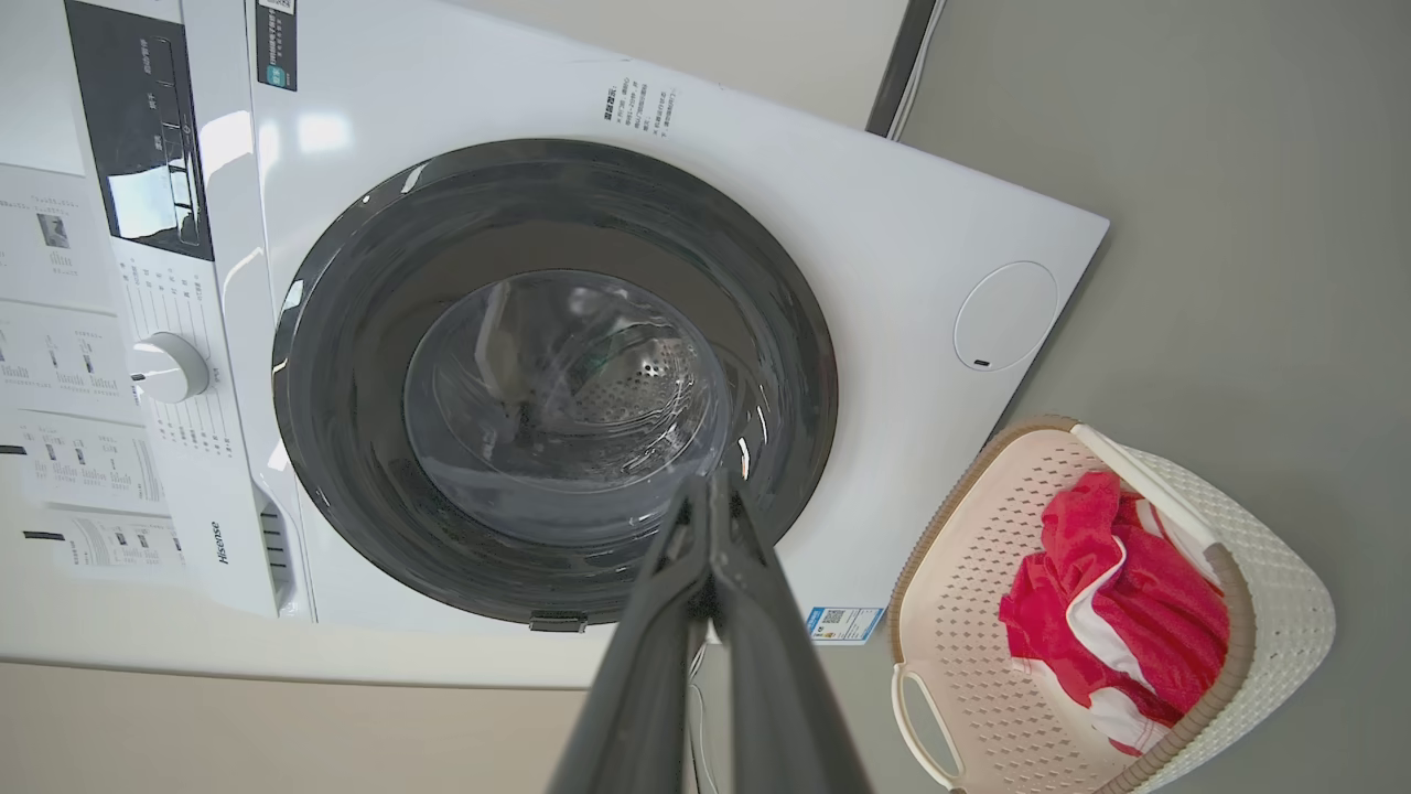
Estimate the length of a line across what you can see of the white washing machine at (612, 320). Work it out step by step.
True size ≈ 86.8 cm
Endpoints: (128, 308), (1048, 331)
Size in the image = √((1048 − 128)² + (331 − 308)²) = 920 px
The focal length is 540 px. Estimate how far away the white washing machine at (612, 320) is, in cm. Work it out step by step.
Depth = focal length × true size ÷ size in the image = 540 × 86.8 ÷ 920 = 50.9 cm
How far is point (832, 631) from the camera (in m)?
0.772
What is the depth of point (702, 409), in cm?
57.3
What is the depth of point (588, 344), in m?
0.538
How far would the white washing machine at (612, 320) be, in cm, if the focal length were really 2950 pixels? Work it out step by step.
Depth = focal length × true size ÷ size in the image = 2950 × 86.8 ÷ 920 = 278.3 cm
